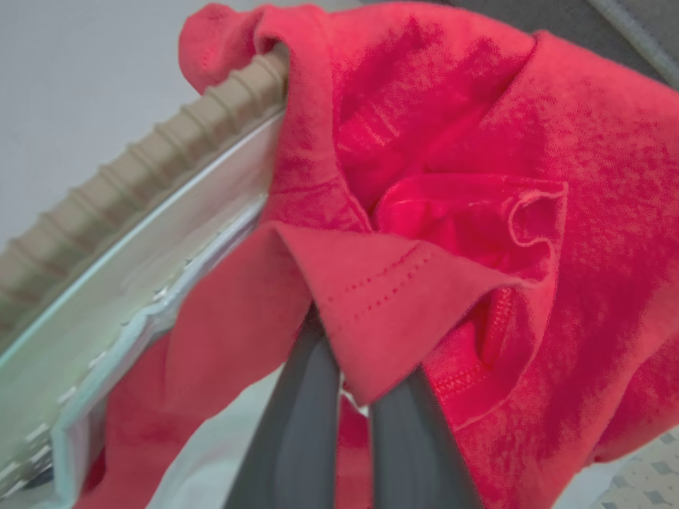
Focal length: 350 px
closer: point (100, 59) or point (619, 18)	point (619, 18)
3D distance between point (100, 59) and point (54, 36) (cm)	3.0
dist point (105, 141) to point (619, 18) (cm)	29.2
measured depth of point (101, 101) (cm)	20.5
